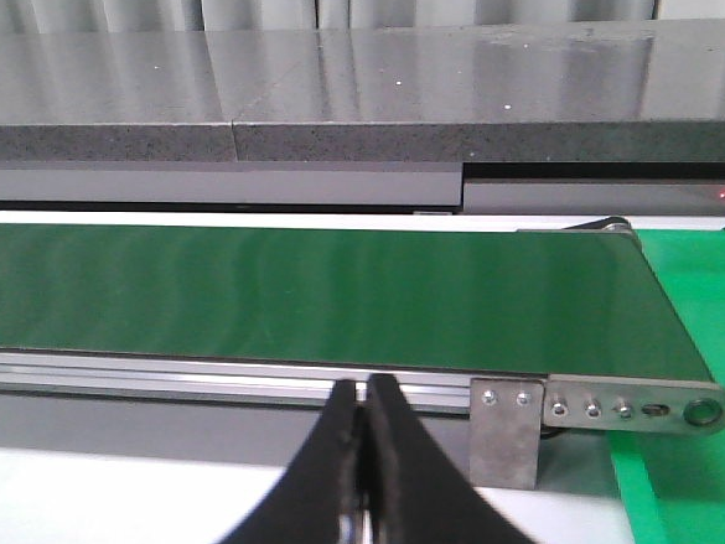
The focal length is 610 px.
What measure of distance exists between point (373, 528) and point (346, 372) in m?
0.206

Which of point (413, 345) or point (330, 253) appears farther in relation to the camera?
point (330, 253)

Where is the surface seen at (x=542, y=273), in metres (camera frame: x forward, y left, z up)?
(0.370, -0.109, -0.001)

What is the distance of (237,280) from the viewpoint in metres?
0.379

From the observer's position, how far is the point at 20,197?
0.663 metres

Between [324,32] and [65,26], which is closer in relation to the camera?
[324,32]

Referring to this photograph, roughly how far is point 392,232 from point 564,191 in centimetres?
24.9

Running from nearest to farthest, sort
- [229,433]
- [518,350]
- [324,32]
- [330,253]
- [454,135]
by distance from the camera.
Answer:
[518,350], [229,433], [330,253], [454,135], [324,32]

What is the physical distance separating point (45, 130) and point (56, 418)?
348 millimetres

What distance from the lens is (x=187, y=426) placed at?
0.372 meters

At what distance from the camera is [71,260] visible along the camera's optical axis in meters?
0.410

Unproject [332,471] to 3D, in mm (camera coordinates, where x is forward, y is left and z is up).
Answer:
(81, 4, -26)

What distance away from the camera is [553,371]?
29.1cm

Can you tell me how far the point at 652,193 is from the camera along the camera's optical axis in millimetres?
585

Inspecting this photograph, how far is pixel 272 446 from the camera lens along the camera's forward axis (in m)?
0.356

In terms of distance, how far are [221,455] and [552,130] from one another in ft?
1.301

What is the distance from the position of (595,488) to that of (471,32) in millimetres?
828

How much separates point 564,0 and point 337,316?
3.227ft

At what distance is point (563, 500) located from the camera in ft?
1.034

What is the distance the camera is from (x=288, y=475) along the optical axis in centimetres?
8.1

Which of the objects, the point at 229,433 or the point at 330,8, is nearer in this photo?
the point at 229,433

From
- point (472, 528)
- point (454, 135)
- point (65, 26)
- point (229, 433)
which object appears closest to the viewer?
point (472, 528)

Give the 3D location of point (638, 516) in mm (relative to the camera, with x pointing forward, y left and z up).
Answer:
(268, -119, -105)
